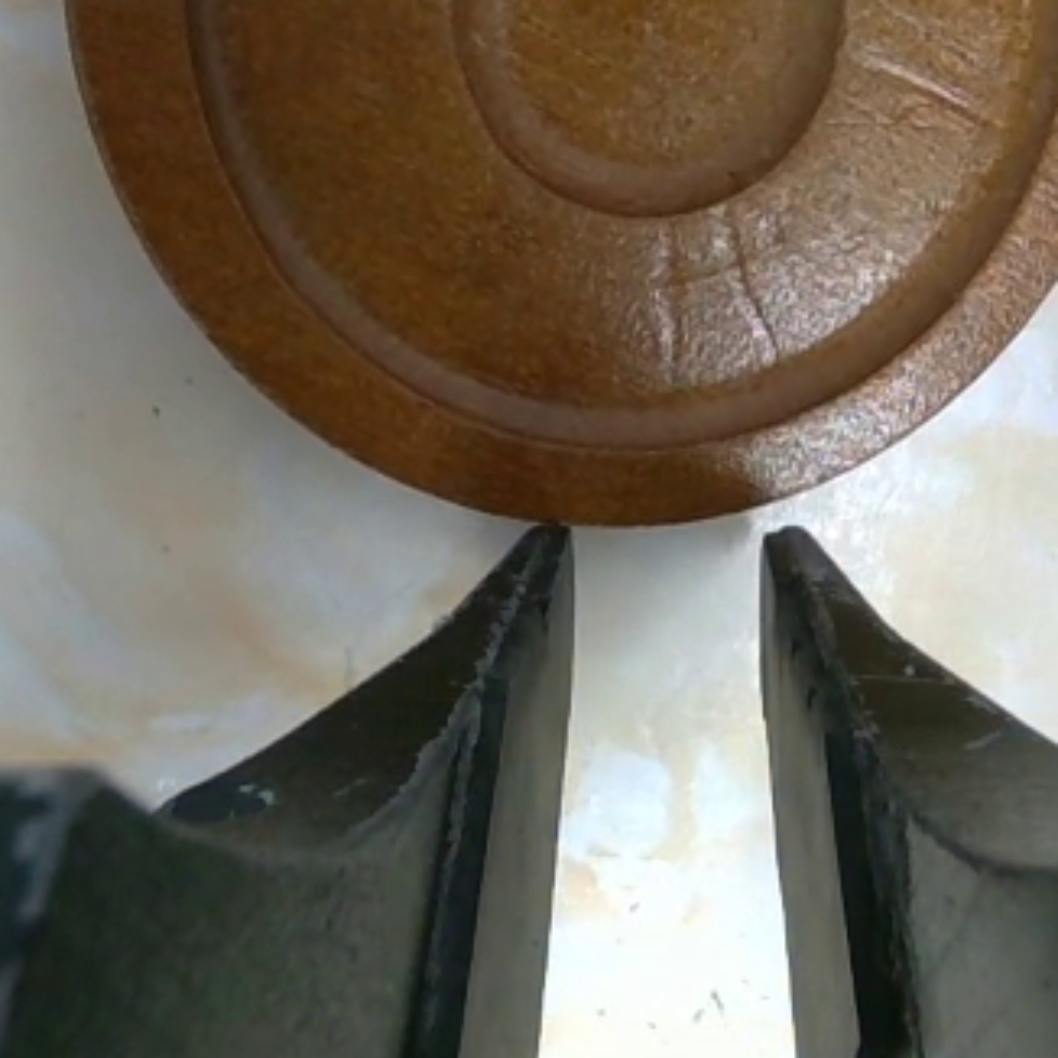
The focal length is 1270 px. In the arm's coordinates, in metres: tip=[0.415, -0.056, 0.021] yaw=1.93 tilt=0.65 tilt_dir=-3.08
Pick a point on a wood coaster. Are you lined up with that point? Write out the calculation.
Wood coaster: at (611, 21)
Going straight down, the gripper lands at: (656, 542)
Error right in the picture ≈ -0.006 m
Error up in the picture ≈ 0.060 m
Picture right, in the arm's axes = (cos(yaw), sin(yaw)) = (cos(1.93), sin(1.93)) = (-0.352, 0.936)
Picture up, in the arm's axes = (-sin(yaw), cos(yaw)) = (-0.936, -0.352)
Move = error right × picture right + error up × picture up = -0.006 × (-0.352, 0.936) + 0.060 × (-0.936, -0.352) = (-0.054, -0.027) m
New position = tip + move = (0.415, -0.056) + (-0.054, -0.027) = (0.361, -0.083) m
Distance to move = √((-0.054)² + (-0.027)²) = 0.060 m
Lined up (within 0.02 m)? 0.060 ≥ 0.02, so no
